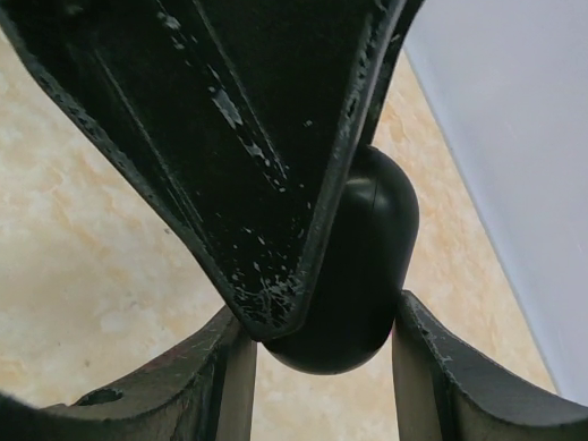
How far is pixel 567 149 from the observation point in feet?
1.786

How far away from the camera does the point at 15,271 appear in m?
0.338

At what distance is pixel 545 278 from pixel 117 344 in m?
0.516

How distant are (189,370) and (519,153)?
596 millimetres

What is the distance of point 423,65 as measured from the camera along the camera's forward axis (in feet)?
2.153

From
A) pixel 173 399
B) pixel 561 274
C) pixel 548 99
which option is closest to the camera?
pixel 173 399

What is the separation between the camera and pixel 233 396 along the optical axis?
104 millimetres

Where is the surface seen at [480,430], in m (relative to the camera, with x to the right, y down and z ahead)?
(0.024, 0.027, 0.061)

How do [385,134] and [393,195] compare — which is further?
[385,134]

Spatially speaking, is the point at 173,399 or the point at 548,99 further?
the point at 548,99

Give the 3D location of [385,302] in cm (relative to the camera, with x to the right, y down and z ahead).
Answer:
(2.4, 2.1, 12.4)

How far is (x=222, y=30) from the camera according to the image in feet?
0.263

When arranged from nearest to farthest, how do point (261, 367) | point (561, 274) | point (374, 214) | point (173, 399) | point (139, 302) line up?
point (173, 399) → point (374, 214) → point (139, 302) → point (261, 367) → point (561, 274)

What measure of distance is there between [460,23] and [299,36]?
60.7 cm

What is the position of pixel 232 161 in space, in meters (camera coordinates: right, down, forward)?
(-0.011, -0.011, 0.090)

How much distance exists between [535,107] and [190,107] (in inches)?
22.58

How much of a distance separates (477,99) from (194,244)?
0.595 meters

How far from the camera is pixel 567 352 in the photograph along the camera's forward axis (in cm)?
60.9

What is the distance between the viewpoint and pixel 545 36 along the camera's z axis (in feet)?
1.741

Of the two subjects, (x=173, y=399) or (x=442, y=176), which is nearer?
(x=173, y=399)

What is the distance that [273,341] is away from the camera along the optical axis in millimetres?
128

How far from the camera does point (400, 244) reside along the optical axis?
0.117 m

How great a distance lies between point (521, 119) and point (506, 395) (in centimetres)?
58.2
